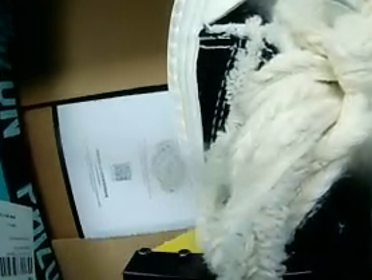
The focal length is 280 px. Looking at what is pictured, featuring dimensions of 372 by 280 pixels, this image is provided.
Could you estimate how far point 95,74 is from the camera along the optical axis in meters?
0.20

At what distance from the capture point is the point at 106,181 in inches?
8.63

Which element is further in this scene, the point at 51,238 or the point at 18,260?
the point at 51,238

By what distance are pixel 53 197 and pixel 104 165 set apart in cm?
6.0

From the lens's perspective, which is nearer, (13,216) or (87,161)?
(13,216)

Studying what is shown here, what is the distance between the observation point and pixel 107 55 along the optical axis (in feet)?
0.66

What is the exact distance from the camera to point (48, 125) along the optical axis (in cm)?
21.0

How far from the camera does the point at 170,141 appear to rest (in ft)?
0.70

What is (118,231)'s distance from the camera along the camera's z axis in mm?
227

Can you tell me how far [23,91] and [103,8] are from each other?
0.308ft

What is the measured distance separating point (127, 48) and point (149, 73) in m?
0.03

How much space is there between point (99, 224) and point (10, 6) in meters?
0.20

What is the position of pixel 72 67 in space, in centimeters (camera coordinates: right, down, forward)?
(-8.9, -5.4, 20.2)

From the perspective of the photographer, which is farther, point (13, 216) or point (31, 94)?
point (31, 94)

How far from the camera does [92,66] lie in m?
0.20

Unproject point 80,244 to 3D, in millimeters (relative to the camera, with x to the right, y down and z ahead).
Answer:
(-95, 93, 228)

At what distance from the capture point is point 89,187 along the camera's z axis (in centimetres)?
22.0
